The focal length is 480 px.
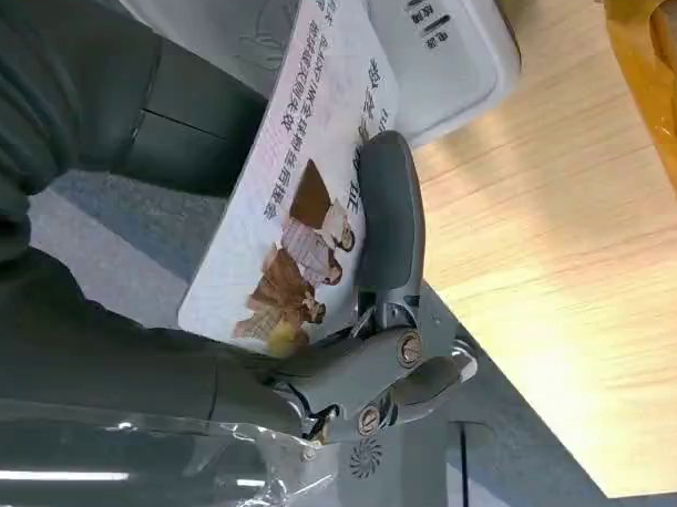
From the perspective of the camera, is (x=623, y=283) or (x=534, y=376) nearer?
(x=623, y=283)

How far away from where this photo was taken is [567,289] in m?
0.238

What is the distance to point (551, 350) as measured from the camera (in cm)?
27.8

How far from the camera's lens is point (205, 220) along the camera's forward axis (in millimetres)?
1319

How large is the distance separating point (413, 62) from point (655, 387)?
283 mm

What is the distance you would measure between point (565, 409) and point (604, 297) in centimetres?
12.7

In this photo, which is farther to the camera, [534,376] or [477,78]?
[534,376]

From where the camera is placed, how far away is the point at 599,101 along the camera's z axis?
0.537 ft

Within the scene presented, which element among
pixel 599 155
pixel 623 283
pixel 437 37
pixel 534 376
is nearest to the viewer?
pixel 437 37

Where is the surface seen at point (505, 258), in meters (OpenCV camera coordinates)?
(0.080, 0.002, 0.227)

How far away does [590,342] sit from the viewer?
0.269 m

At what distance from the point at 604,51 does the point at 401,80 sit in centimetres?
7.2

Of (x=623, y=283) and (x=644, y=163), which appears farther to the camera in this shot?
(x=623, y=283)

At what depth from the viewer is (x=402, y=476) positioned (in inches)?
38.82

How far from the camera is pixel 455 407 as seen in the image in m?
1.970

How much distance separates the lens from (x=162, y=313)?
170.8 centimetres

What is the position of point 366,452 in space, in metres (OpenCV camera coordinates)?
(0.064, 0.455, 1.091)

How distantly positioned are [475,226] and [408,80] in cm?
9.7

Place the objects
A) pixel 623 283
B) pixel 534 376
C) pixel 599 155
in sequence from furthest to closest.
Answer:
pixel 534 376
pixel 623 283
pixel 599 155

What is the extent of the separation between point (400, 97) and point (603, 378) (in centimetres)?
25.0

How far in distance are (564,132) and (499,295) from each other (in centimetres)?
9.8

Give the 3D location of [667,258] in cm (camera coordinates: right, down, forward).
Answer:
(15.4, 0.2, 21.5)

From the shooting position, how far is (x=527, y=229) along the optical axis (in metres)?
0.211
